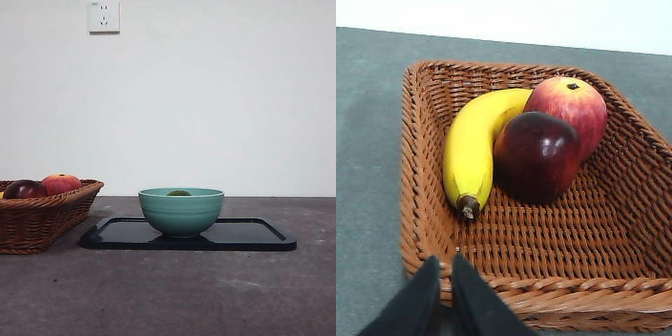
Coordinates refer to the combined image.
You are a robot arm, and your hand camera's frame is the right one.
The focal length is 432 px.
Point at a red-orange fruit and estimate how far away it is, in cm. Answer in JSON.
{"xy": [571, 106], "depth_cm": 34.5}
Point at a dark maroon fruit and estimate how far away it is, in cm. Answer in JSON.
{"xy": [536, 156], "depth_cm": 30.6}
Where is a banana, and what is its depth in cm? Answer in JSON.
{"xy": [473, 144], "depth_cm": 32.1}
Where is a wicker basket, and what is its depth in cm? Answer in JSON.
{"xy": [419, 211], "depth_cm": 23.3}
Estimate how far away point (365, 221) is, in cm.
31.8
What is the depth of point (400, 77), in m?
0.566
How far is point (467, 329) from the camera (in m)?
0.094
